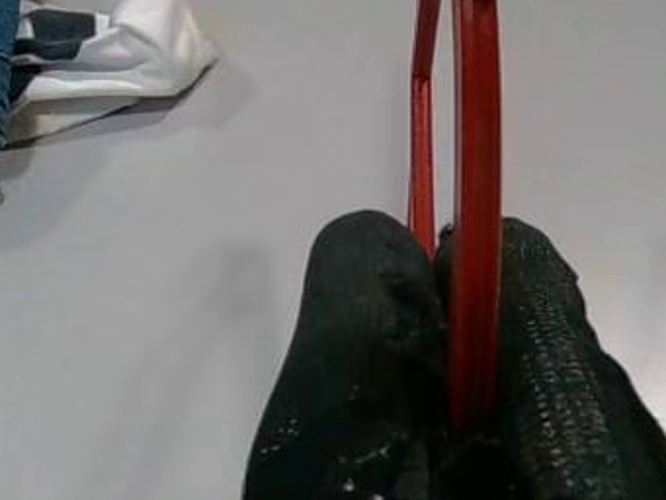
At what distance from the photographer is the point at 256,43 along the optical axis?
362mm

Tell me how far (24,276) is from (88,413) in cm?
5.8

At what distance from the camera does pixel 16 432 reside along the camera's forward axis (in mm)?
196

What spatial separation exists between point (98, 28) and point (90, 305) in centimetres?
12.6

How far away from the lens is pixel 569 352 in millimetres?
64

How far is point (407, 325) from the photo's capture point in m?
0.067

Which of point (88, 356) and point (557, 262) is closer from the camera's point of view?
point (557, 262)

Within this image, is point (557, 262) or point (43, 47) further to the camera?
point (43, 47)

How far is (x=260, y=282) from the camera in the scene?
23.9 centimetres

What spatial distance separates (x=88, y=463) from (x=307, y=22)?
10.06 inches

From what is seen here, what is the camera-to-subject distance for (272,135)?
0.303m

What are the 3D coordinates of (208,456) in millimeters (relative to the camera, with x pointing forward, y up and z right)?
(192, -49, -29)

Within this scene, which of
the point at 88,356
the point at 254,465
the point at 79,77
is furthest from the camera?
the point at 79,77

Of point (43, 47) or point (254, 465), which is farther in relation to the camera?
point (43, 47)

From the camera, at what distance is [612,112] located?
1.082ft

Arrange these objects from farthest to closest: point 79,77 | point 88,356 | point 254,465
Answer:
point 79,77 > point 88,356 > point 254,465

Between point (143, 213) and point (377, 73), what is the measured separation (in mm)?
134

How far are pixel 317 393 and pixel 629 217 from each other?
0.234 meters

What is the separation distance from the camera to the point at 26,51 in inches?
11.39

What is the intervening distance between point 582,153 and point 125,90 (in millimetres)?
178

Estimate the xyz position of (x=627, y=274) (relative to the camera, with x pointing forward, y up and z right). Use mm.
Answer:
(246, -8, 94)

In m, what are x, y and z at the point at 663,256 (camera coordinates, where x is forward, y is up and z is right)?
(0.254, -0.002, 0.109)

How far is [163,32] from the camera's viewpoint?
29.8 cm
